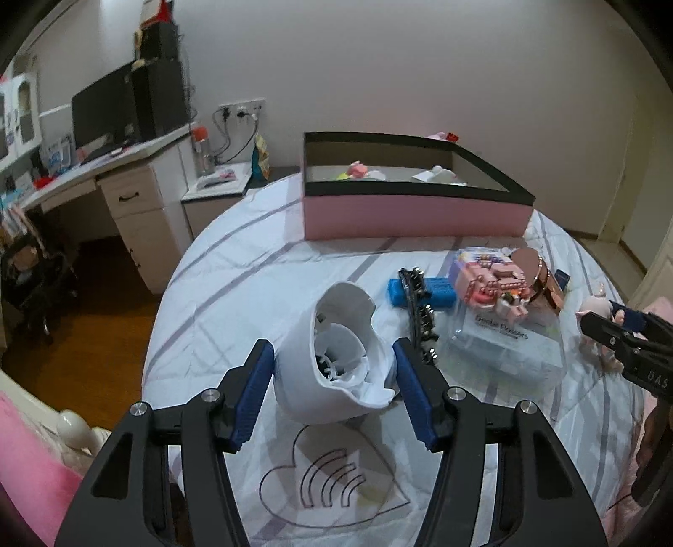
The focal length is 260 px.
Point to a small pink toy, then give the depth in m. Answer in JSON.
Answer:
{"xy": [357, 170], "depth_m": 0.287}

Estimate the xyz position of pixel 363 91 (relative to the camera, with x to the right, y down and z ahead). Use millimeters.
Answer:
(164, -913, 1037)

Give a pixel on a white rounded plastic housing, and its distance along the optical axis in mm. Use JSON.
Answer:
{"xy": [336, 357], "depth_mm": 98}

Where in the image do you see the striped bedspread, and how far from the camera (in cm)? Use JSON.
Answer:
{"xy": [235, 294], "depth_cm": 18.3}

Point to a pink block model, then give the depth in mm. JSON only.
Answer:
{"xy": [490, 286], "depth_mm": 126}

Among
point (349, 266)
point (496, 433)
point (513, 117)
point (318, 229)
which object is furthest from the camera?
point (513, 117)

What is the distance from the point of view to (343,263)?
21.4 centimetres

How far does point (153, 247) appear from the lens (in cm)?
93.1

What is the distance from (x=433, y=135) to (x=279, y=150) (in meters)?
0.842

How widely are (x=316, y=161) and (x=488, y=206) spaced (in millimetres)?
273

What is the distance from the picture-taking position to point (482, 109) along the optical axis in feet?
3.511

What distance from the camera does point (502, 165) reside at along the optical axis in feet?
4.291

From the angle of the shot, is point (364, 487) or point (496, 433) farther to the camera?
point (364, 487)

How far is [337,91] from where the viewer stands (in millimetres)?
1032

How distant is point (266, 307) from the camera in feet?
0.577

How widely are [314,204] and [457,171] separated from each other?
0.322 m

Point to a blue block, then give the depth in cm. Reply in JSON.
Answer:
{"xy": [437, 290], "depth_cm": 17.5}

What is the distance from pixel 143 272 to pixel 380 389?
130.8 cm

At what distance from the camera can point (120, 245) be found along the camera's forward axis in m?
1.450

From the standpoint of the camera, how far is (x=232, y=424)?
0.062m

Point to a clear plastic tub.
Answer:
(504, 349)

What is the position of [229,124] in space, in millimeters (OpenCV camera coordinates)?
(-506, -769, 1074)

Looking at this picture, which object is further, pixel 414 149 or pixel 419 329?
pixel 414 149
